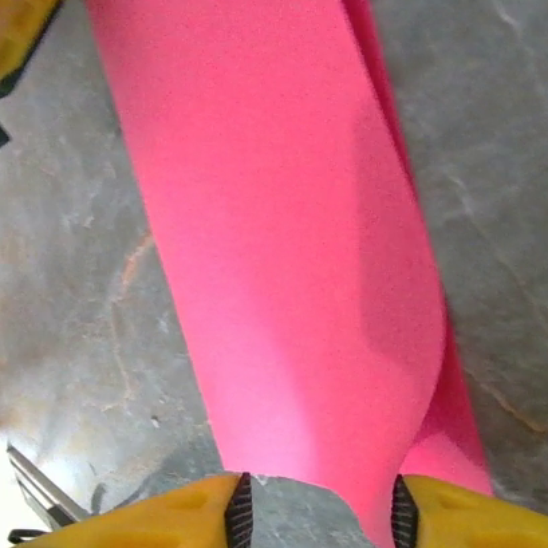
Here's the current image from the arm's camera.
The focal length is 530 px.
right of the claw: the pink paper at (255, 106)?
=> Nope
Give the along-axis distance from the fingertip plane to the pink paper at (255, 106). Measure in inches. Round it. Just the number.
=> 2
